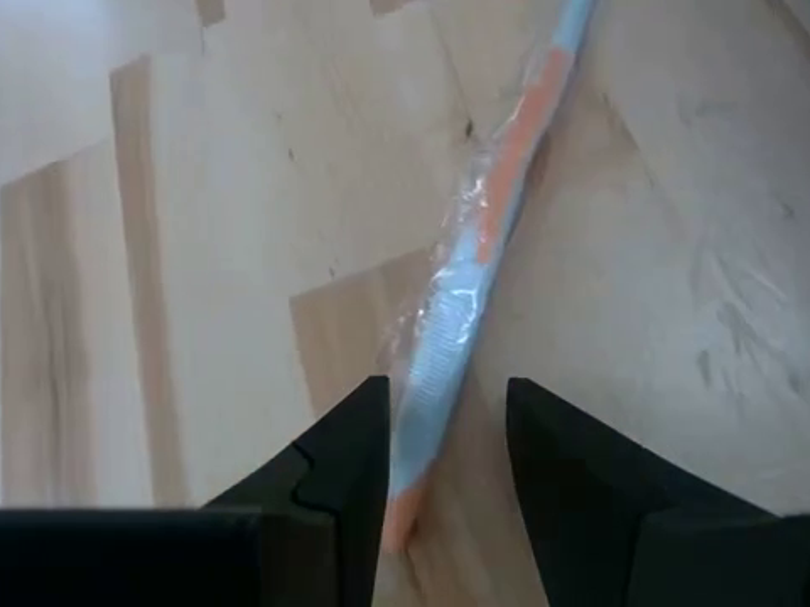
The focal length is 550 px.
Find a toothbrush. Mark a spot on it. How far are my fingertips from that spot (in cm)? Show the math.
Where the fingertips would meet: at (450, 398), depth ≈ 10.9 cm
Toothbrush: at (461, 280), depth ≈ 12.3 cm
Forward = object depth - fingertip depth = 12.3 - 10.9 = 1.4 cm
Right of the fingertips ≈ 0.4 cm
Down from the fingertips ≈ -2.4 cm
Distance = sqrt(forward^2 + right^2 + down^2) = sqrt(1.4^2 + 0.4^2 + (-2.4)^2) = 2.8 cm
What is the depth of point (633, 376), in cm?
11.0
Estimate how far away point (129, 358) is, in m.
0.143
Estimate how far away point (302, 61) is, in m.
0.157
